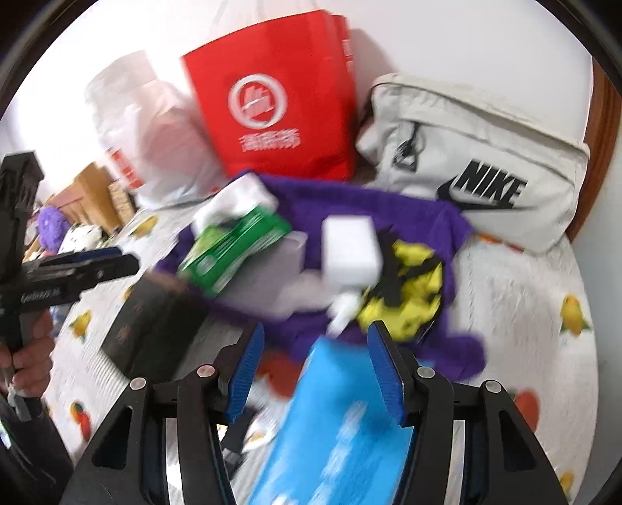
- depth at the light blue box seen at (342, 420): 12.5 cm
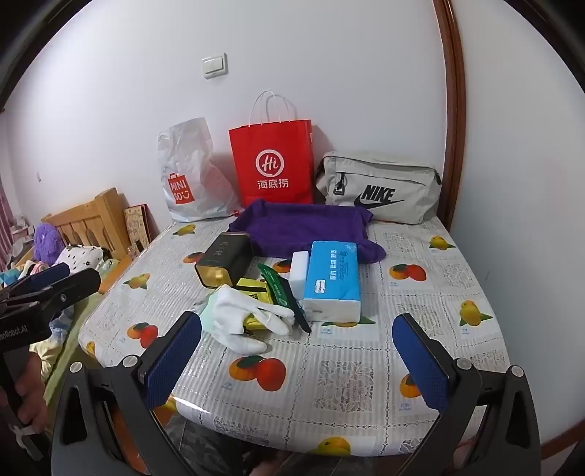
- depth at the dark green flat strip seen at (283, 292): 39.8 cm
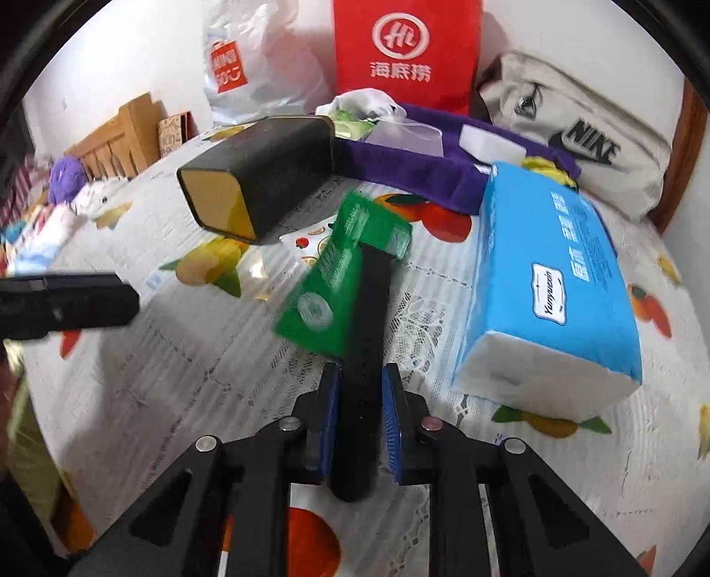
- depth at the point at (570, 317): 8.0 cm
